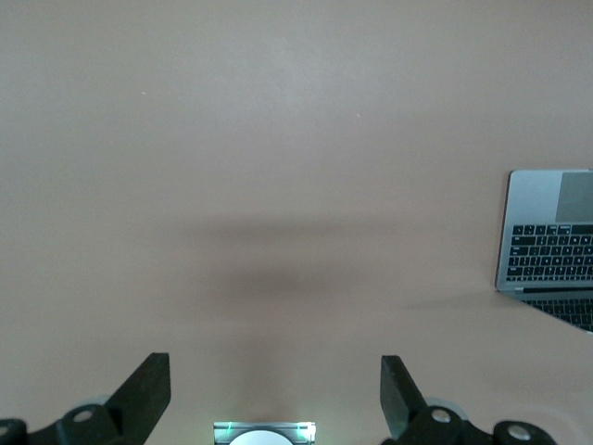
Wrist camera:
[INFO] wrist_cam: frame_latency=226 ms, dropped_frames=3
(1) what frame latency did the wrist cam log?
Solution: The logged frame latency was 226 ms.
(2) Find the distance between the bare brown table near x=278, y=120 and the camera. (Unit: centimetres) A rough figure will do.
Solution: 55
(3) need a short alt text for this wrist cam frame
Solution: Two dark gripper fingers over a mostly empty table, with part of a laptop at the right edge.
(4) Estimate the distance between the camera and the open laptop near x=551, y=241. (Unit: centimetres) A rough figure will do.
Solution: 60
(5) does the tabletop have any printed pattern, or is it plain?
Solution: It's plain, with no printed pattern, just some soft shadows.
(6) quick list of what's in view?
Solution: gripper fingers, laptop, tabletop, lit white round part at bottom edge
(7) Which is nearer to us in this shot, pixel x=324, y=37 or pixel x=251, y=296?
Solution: pixel x=324, y=37
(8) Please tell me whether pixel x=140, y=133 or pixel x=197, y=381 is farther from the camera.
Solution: pixel x=197, y=381
